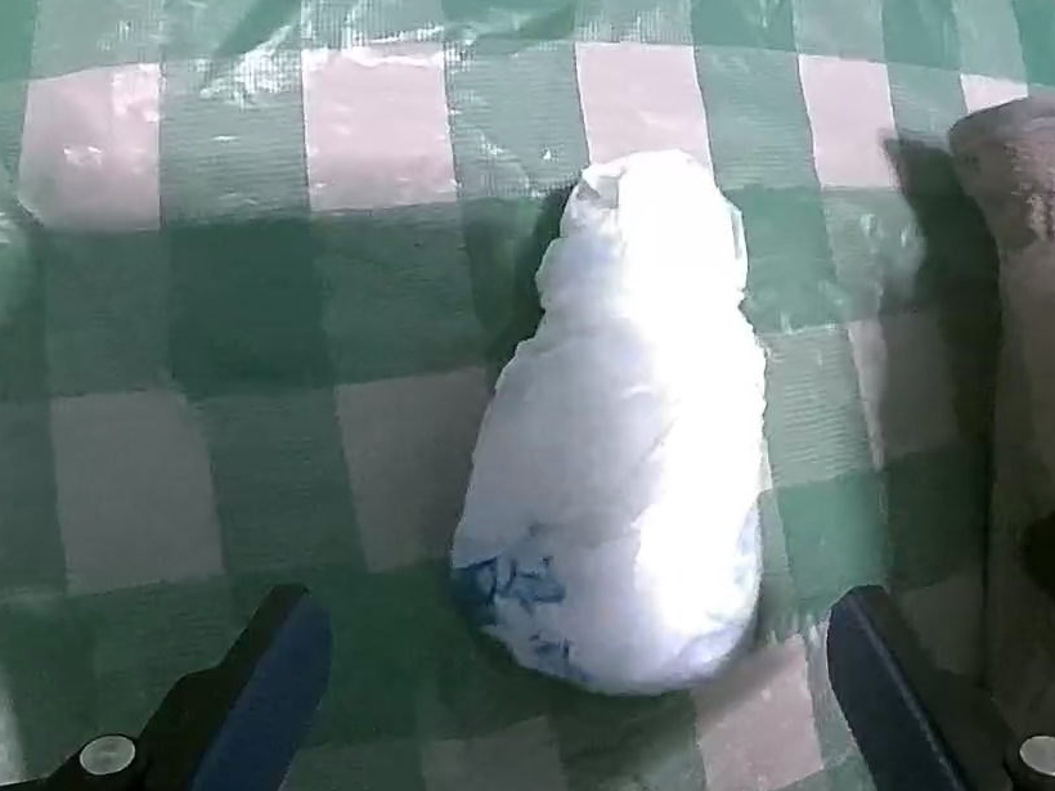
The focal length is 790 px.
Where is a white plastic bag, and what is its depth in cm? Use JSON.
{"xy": [604, 552], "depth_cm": 11.8}
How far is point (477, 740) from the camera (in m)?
0.137
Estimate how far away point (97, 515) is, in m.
0.119
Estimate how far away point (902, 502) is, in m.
0.180
